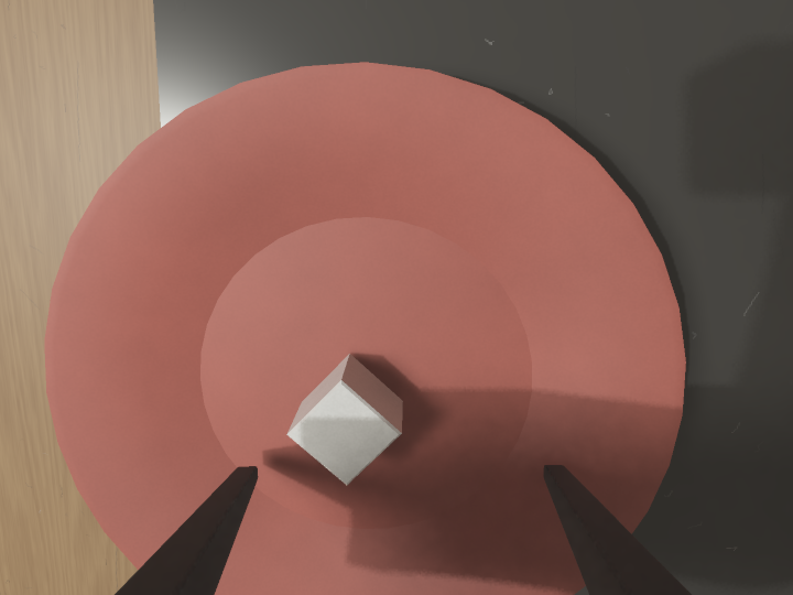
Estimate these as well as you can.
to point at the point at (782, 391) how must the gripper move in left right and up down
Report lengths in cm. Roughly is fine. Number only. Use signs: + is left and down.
-13, -2
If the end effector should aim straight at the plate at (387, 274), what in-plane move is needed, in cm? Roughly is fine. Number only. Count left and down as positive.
0, -6
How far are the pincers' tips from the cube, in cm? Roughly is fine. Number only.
3
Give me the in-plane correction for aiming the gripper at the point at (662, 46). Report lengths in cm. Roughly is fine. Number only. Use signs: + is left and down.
-8, -13
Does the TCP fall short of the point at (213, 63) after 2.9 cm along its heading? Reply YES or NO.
NO.
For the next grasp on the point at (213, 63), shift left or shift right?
left
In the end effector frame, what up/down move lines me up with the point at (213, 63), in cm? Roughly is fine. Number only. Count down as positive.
-13
